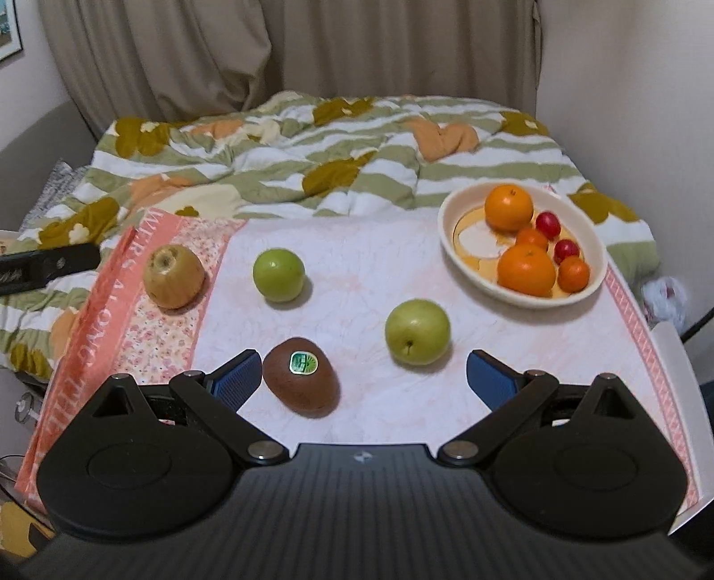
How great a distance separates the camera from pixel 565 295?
301mm

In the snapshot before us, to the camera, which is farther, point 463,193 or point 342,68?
point 342,68

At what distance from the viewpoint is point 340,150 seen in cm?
89.6

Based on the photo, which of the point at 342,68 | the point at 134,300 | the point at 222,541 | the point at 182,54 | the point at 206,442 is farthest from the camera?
the point at 342,68

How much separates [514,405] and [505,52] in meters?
1.562

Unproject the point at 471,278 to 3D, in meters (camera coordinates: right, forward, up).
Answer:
(0.102, 0.298, -0.003)

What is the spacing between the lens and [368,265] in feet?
1.177

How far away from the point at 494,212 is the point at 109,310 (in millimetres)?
491

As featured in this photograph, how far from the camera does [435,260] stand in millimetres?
357

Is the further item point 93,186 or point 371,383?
point 93,186

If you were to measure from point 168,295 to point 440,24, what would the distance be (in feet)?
4.547

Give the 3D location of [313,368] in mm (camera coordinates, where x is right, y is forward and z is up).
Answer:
(-36, 243, -70)

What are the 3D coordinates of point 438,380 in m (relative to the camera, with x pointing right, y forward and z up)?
(0.064, 0.266, -0.089)

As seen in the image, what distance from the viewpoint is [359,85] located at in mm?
1293

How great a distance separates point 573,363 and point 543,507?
0.281m

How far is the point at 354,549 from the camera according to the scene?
3.5cm

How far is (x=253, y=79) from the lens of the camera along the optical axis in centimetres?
111.4

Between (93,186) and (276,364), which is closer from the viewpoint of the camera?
(276,364)

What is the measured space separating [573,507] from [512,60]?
5.248 ft

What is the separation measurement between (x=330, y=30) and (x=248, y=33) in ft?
1.116

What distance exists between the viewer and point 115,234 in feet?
2.492

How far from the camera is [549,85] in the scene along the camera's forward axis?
1020 millimetres

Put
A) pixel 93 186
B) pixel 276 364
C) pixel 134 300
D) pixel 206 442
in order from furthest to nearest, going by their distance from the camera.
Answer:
pixel 93 186, pixel 134 300, pixel 276 364, pixel 206 442
